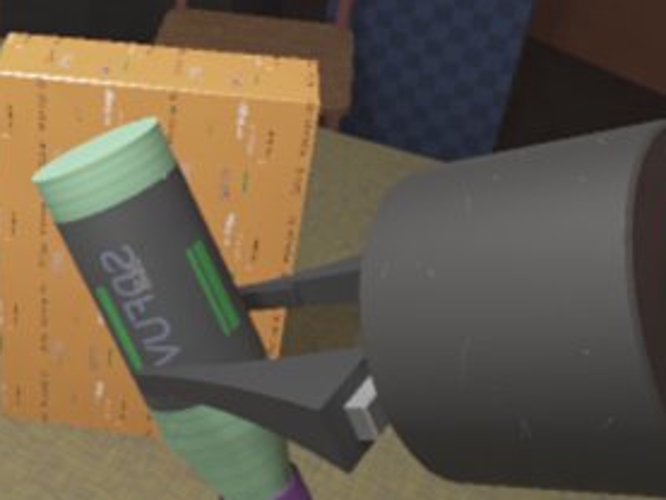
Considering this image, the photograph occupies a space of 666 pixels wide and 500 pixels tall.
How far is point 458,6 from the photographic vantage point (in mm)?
2578

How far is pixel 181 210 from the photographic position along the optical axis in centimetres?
30.9

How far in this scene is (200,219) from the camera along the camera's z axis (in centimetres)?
31.8

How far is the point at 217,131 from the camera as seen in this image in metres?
0.575

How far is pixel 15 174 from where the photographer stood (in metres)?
0.587

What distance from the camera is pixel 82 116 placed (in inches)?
22.26

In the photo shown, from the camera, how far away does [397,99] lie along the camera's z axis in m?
2.763

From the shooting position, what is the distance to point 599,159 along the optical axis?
0.227 metres

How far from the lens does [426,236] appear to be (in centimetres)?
24.0
